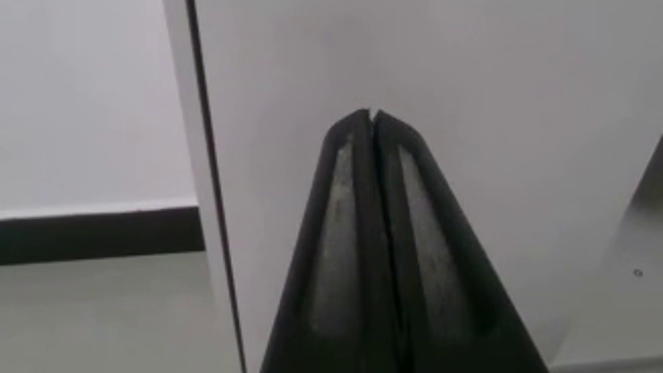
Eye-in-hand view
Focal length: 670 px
[INFO] pixel <201, 345> range from camera: 77.6 cm.
[INFO] closer to camera (pixel <106, 106> vs pixel <564, 323>): Pixel <564, 323>.
[INFO] pixel <505, 82> z distance from camera: 33.7 cm.
[INFO] est. distance pixel <201, 345> to pixel <55, 323>: 18.0 cm.
[INFO] Euclidean distance pixel <564, 323> to pixel <43, 213>: 59.6 cm.
[INFO] distance camera to pixel <313, 29>: 29.6 cm.
